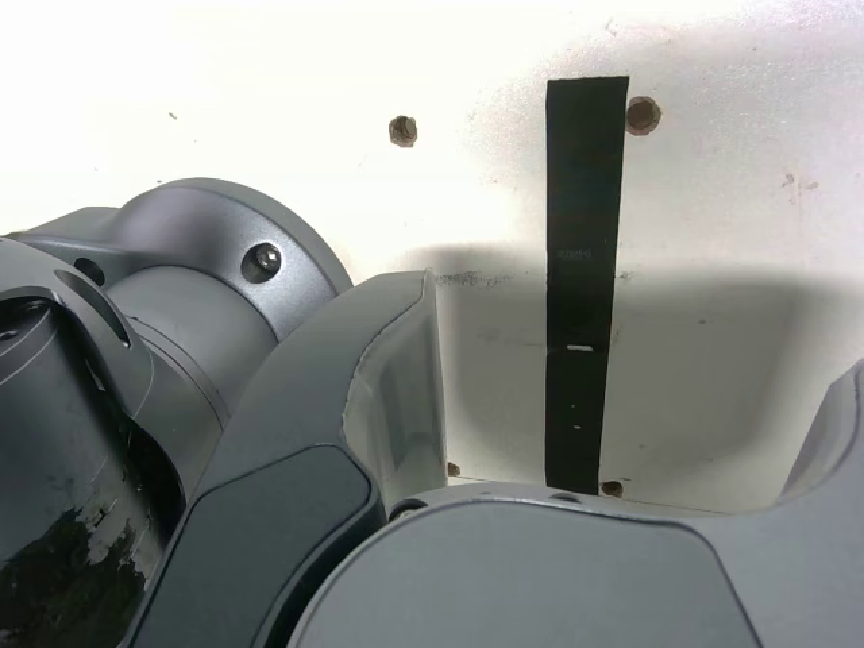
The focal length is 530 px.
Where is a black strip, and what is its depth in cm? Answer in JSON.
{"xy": [586, 108], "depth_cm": 13.6}
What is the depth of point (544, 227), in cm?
15.5
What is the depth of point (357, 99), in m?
0.150
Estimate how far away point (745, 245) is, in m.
0.143
